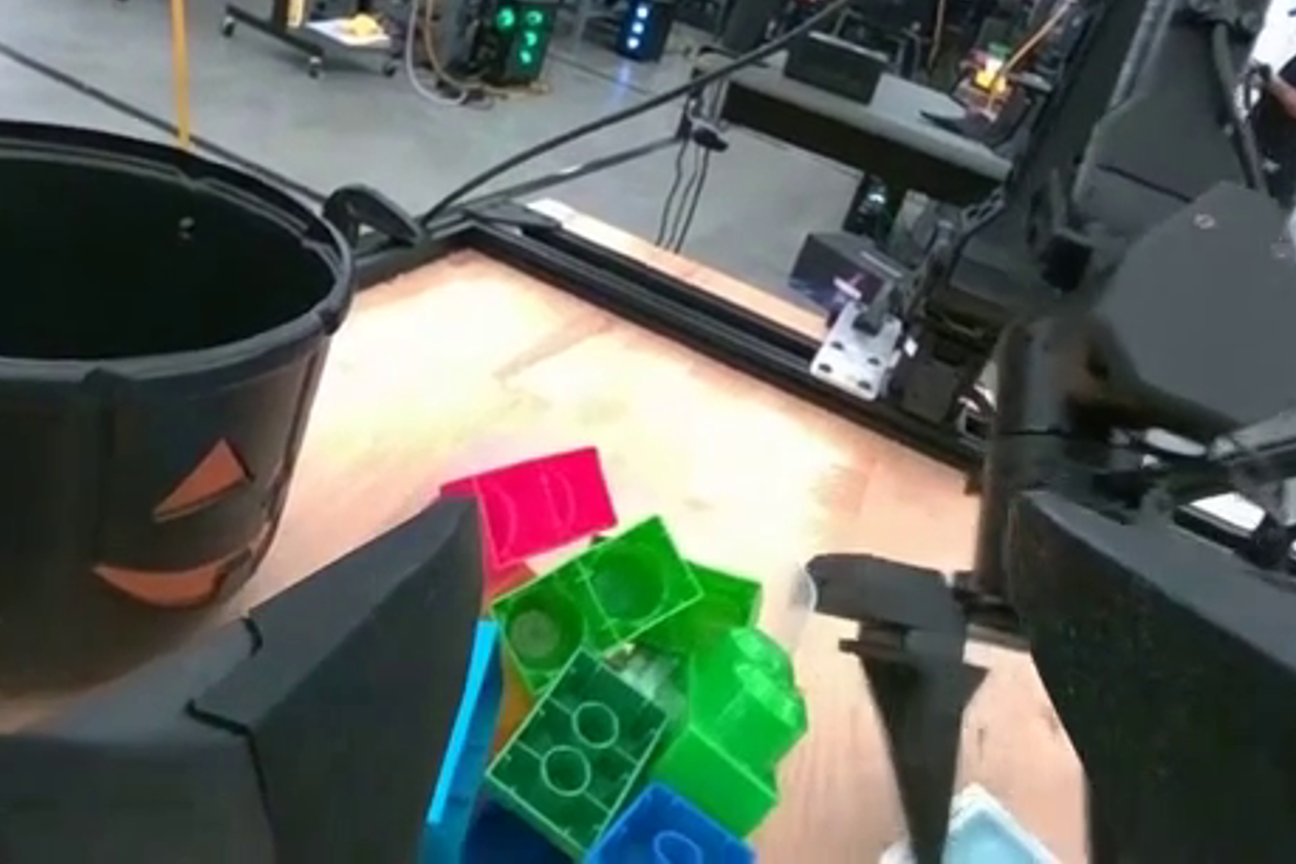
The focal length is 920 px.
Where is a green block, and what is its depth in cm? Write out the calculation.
Position in the image: (568, 766)
Endpoints: (528, 716), (632, 794)
Span in the image = √((632 − 528)² + (794 − 716)²) = 130 px
True span ≈ 3.3 cm
Distance = focal length × true span / span in the image = 920 × 3.3 / 130 = 23.4 cm
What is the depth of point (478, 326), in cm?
60.3
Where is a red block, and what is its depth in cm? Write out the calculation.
Position in the image: (543, 498)
Endpoints: (516, 465), (553, 547)
Span in the image = √((553 − 516)² + (547 − 465)²) = 90 px
True span ≈ 3.1 cm
Distance = focal length × true span / span in the image = 920 × 3.1 / 90 = 31.7 cm
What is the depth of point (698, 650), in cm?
28.6
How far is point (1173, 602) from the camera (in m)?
0.076
